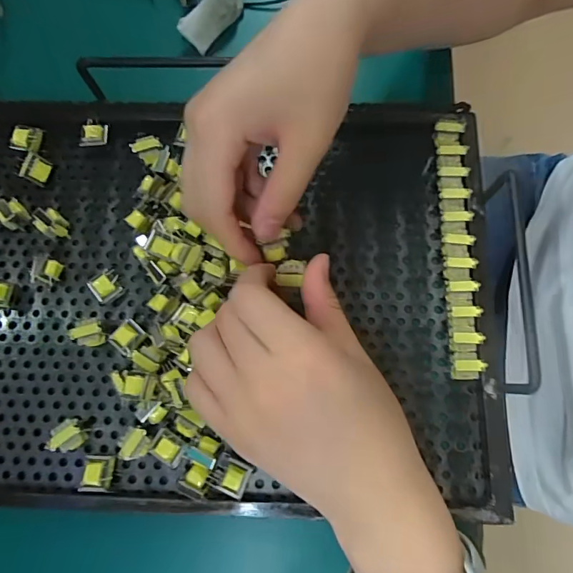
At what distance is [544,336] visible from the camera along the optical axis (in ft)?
1.275

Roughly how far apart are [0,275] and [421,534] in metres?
0.309

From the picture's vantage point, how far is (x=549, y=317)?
39.0cm

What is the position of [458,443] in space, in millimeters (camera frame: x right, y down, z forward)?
(109, 99, 267)

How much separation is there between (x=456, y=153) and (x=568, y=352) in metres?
0.215

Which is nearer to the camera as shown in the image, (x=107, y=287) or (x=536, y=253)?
(x=107, y=287)

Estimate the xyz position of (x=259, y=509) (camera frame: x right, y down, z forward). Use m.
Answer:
(-0.016, 0.132, 0.249)

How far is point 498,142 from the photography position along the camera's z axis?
91.0cm

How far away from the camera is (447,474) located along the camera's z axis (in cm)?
26.2

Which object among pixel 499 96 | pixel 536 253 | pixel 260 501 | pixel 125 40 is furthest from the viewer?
pixel 499 96

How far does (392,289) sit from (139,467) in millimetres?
202

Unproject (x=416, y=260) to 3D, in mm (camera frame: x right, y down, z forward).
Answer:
(92, -18, 297)

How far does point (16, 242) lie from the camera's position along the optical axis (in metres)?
0.304

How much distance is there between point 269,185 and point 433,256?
14.0 centimetres

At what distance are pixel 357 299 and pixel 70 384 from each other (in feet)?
0.658

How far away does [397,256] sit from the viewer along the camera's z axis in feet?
0.976

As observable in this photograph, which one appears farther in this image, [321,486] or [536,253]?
[536,253]

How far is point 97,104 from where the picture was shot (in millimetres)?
313

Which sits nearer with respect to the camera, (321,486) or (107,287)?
(321,486)

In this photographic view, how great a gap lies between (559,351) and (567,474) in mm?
110

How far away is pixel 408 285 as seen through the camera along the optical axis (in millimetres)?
293

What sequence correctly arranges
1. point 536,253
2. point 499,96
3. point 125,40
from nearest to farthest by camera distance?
point 125,40, point 536,253, point 499,96

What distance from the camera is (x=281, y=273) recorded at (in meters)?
0.234
